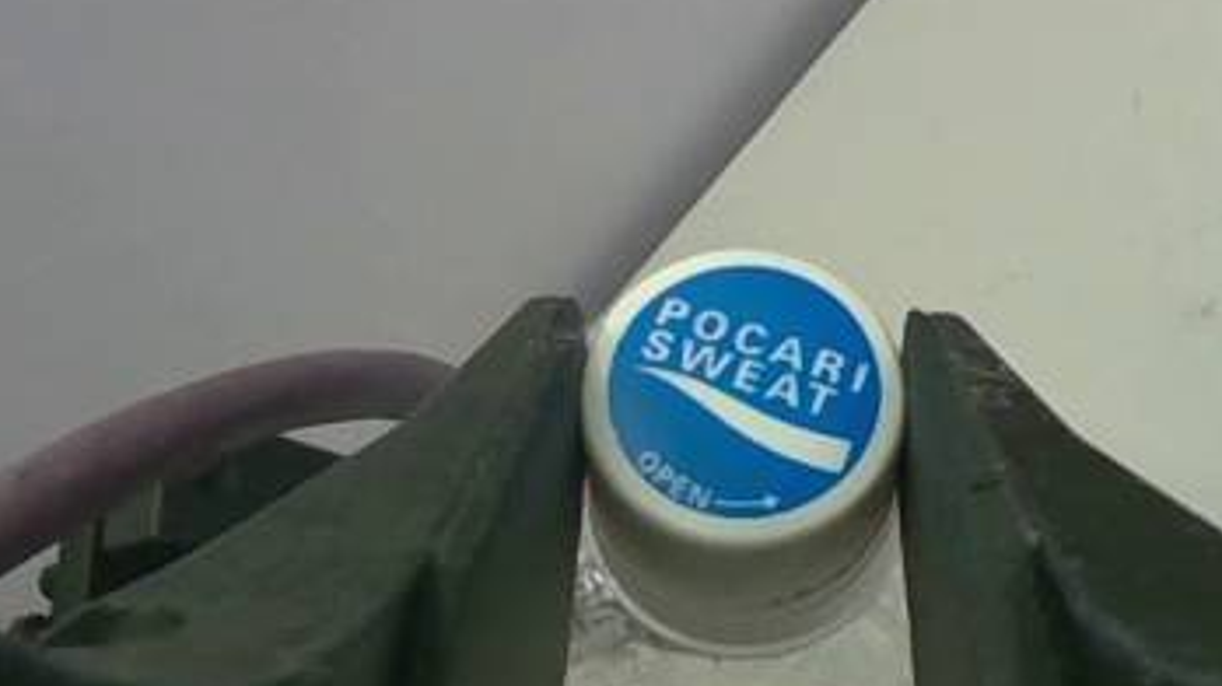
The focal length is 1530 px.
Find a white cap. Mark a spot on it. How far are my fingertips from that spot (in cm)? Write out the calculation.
Where the fingertips would meet: pixel (738, 328), depth ≈ 14.9 cm
White cap: pixel (744, 397), depth ≈ 13.0 cm
Forward = object depth - fingertip depth = 13.0 - 14.9 = -1.9 cm
Right of the fingertips ≈ 0.1 cm
Down from the fingertips ≈ 0.4 cm
Distance = sqrt(forward^2 + right^2 + down^2) = sqrt((-1.9)^2 + 0.1^2 + 0.4^2) = 1.9 cm
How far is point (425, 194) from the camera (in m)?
0.726
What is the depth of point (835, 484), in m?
0.126
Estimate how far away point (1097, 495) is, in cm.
9.5
